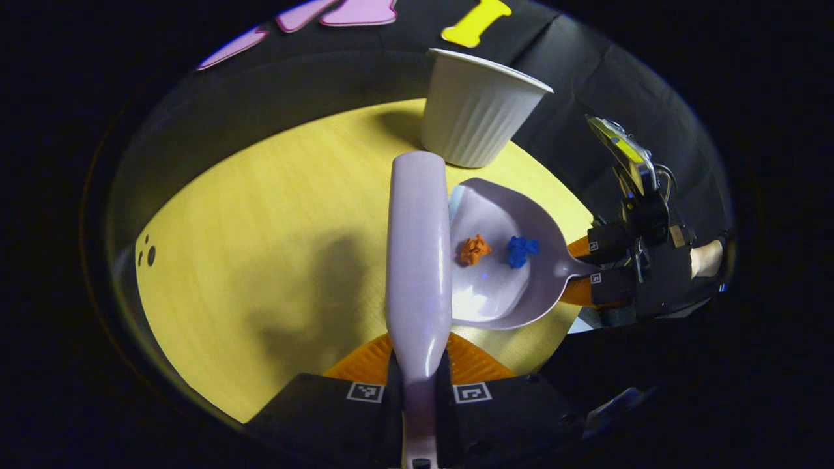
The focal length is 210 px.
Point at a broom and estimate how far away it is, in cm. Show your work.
Location: (419, 261)
Endpoints: (385, 310), (450, 310)
Size in the image = 450 − 385 = 65 px
Physical size ≈ 3.5 cm
Depth = focal length × physical size ÷ size in the image = 210 × 3.5 ÷ 65 = 11.3 cm
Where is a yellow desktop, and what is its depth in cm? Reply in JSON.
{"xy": [260, 227], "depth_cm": 21.5}
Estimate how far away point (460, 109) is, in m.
0.220
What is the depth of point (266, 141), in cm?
28.3
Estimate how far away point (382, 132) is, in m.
0.336
